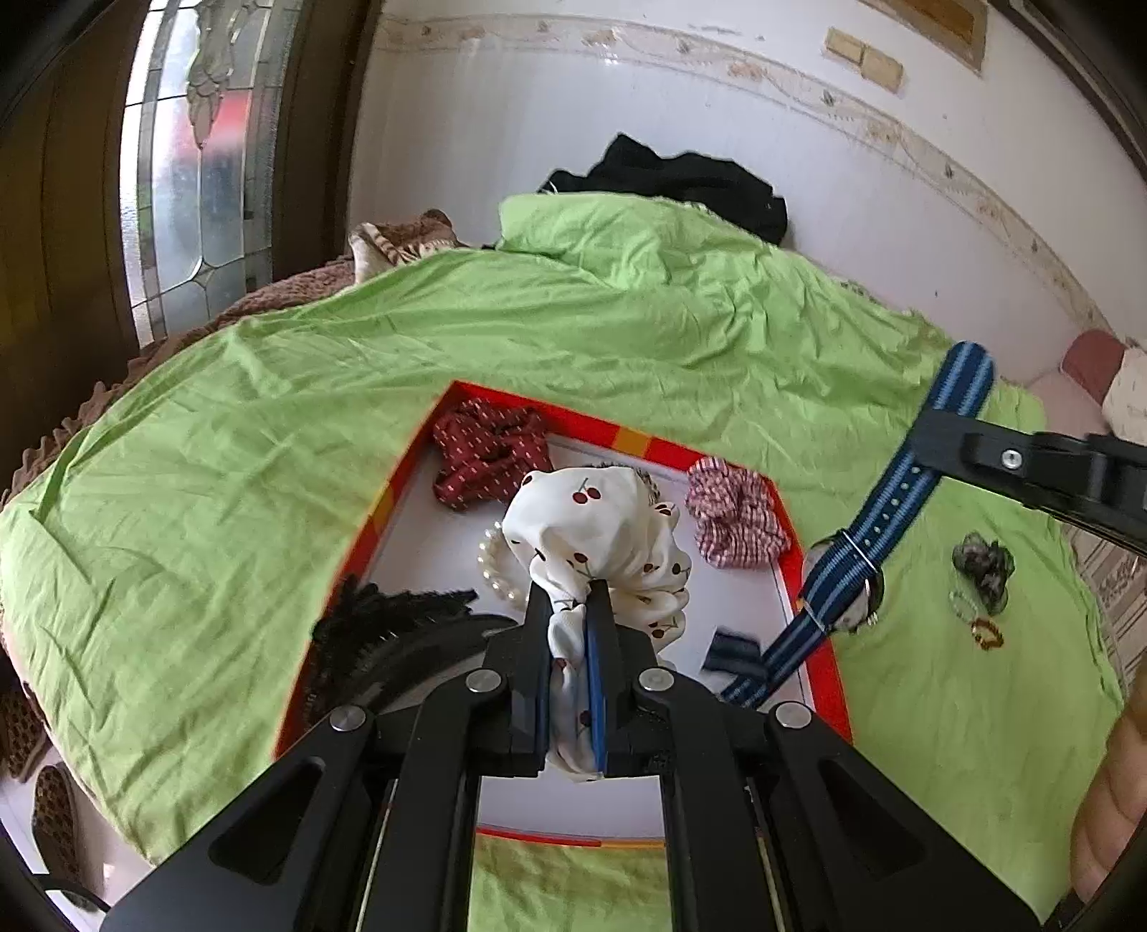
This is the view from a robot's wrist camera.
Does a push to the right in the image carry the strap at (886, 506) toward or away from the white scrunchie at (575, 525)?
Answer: Away from
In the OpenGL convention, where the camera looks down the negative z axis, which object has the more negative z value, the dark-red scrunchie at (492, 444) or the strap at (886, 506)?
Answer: The dark-red scrunchie
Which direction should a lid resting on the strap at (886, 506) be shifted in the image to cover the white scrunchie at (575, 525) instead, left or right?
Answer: Left
